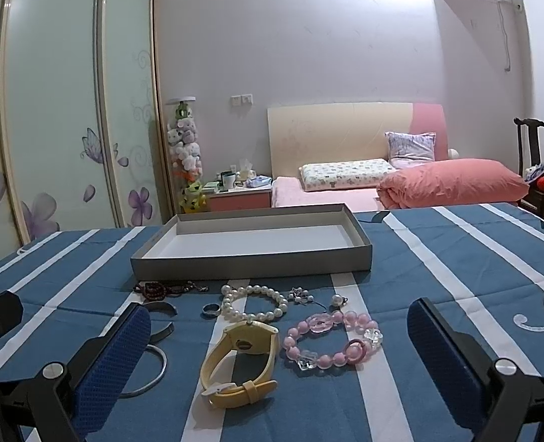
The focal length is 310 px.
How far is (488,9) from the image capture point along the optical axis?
1.919 m

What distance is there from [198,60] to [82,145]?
130.7 cm

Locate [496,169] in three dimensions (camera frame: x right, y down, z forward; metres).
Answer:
(1.097, -0.248, 1.211)

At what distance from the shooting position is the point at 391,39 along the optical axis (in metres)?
2.114

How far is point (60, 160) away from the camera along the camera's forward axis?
1189mm

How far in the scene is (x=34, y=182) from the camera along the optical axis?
100.6 centimetres

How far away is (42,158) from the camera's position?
106.0 cm

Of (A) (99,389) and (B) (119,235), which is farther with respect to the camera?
(B) (119,235)

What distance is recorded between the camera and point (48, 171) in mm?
1102

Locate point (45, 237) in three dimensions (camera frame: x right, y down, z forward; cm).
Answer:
(-59.2, 4.5, 65.0)

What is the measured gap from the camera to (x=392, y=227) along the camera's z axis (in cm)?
52.4

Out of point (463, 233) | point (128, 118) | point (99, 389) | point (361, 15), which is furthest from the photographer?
point (361, 15)

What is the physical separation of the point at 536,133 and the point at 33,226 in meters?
3.393

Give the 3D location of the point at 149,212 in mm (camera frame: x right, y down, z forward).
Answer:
(-892, -59, 2144)

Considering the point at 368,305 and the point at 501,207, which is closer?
the point at 368,305

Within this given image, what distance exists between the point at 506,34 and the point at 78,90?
360.5cm

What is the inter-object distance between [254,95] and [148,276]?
2.180 metres

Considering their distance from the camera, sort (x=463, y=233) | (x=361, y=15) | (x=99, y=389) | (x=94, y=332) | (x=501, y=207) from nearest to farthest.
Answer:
(x=99, y=389) < (x=94, y=332) < (x=463, y=233) < (x=501, y=207) < (x=361, y=15)

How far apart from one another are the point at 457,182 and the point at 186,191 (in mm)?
1857

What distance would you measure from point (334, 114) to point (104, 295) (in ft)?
7.332

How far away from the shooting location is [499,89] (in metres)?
2.158

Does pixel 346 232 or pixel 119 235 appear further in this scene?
pixel 119 235

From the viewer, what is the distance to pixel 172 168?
7.508 ft
